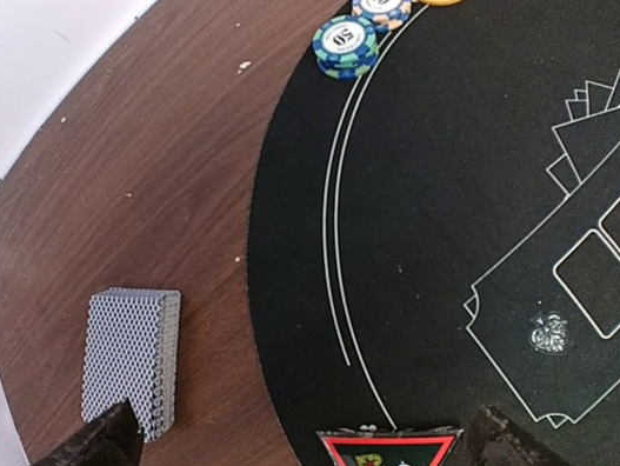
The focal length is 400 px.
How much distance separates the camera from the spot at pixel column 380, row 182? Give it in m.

It's about 0.207 m away.

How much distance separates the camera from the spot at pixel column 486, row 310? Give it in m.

It's about 0.173 m away.

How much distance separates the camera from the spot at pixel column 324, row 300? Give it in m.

It's about 0.201 m away.

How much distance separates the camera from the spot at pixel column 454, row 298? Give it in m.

It's about 0.180 m away.

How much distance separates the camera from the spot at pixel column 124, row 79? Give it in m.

It's about 0.317 m away.

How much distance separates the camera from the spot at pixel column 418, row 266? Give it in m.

It's about 0.189 m away.

